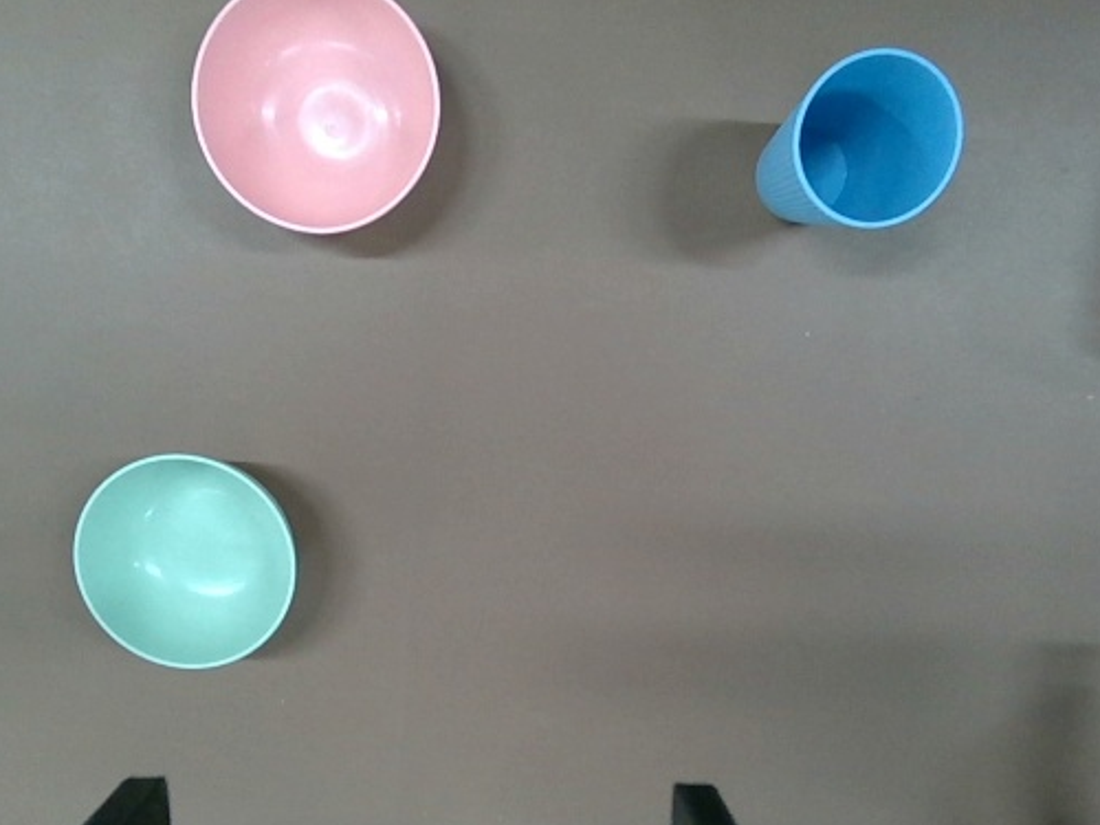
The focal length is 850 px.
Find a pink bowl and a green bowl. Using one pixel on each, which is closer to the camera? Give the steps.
Pink bowl: at (315, 91), depth ≈ 50.0 cm
Green bowl: at (183, 544), depth ≈ 56.5 cm
Depths: 50.0 < 56.5
Closer: pink bowl
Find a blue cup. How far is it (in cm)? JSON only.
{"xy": [863, 157], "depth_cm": 49.3}
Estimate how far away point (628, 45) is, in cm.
50.4
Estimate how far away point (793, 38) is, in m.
0.502
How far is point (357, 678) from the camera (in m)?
0.586
